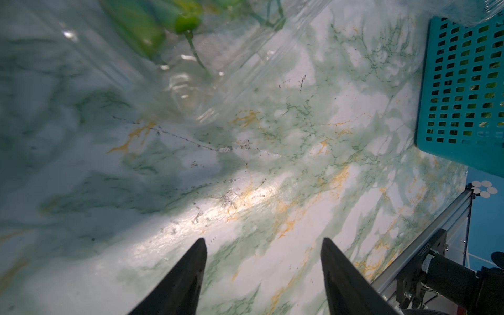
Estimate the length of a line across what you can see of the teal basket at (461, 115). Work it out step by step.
True size ≈ 17.2 cm
Opposite edges: (460, 25), (460, 162)
Size in the image = 162 - 25 = 137 px
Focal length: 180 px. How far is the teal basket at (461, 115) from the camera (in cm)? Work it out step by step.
Distance from the camera = focal length · true size / size in the image = 180 · 17.2 / 137 = 22.6 cm
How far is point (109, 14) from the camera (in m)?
0.094
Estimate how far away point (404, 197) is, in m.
0.297
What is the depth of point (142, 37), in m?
0.102
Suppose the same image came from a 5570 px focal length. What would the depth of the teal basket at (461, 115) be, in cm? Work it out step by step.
Distance from the camera = focal length · true size / size in the image = 5570 · 17.2 / 137 = 699.3 cm
